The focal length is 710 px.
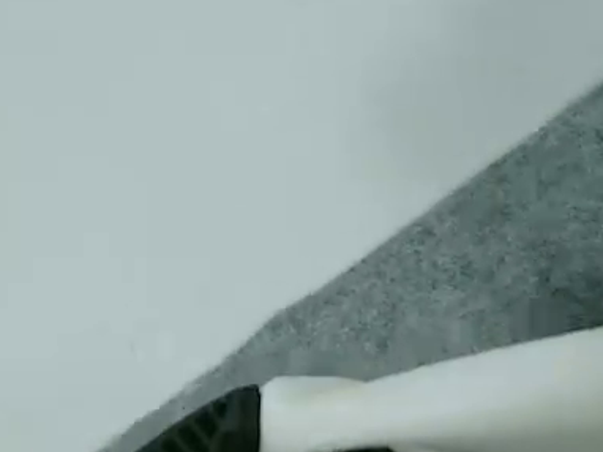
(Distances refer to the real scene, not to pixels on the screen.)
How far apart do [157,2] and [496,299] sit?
19.1 centimetres

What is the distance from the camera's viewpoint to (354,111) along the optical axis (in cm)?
34.0

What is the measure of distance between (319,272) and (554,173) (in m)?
0.131

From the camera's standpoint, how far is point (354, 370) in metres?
0.335

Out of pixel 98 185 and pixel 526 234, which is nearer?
pixel 526 234

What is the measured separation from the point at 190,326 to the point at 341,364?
0.329 ft

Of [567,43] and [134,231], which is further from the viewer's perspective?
[134,231]

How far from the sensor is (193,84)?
32.7cm

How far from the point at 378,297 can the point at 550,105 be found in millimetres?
122

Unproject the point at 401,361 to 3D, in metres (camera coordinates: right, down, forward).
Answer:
(0.046, 0.062, 0.321)

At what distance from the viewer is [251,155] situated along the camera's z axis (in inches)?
13.67

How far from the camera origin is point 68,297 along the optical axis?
377 mm

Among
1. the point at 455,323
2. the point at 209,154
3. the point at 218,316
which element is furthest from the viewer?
the point at 218,316

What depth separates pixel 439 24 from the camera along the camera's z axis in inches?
12.69

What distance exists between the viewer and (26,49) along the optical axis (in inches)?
12.21

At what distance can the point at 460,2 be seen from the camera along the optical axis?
0.318 m

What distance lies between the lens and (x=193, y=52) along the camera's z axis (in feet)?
1.047

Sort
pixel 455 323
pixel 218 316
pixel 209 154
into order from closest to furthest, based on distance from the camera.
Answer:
1. pixel 455 323
2. pixel 209 154
3. pixel 218 316

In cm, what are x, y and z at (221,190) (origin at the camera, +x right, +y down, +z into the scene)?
(-3.9, -1.7, 35.5)

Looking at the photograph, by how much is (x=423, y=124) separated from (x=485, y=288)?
0.085 metres

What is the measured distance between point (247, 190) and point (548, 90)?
0.493 ft

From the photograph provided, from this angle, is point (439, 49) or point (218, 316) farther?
point (218, 316)

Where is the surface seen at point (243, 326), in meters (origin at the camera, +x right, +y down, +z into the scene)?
(-0.033, 0.058, 0.405)
